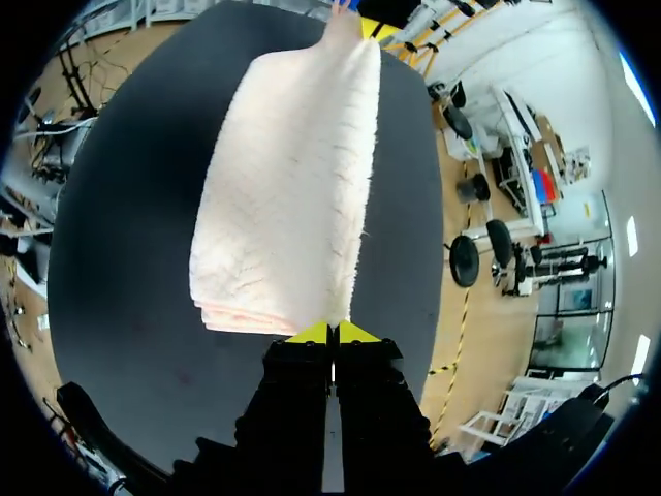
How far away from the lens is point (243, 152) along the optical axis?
0.20m

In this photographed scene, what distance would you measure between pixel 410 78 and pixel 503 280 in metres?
2.60

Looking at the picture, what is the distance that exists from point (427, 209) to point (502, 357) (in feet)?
9.89

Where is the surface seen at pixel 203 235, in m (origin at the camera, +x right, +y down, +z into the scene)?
(-0.129, -0.010, 0.185)

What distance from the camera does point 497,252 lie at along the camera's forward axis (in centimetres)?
102.1

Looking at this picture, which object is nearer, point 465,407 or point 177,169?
point 177,169

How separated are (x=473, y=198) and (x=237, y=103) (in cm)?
193.9

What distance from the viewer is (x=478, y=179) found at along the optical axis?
60.59 inches

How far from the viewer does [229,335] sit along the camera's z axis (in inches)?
8.55

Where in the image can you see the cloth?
[284,186]

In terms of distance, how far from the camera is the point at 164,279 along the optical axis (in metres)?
0.19

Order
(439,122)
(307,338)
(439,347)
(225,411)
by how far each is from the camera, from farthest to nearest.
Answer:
(439,122), (439,347), (225,411), (307,338)

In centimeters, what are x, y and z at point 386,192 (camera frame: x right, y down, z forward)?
(8.3, -8.7, 34.2)

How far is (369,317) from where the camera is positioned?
0.30 m

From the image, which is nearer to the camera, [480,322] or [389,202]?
[389,202]

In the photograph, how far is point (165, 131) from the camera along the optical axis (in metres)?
0.20

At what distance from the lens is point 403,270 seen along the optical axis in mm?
336

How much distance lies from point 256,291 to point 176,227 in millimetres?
137
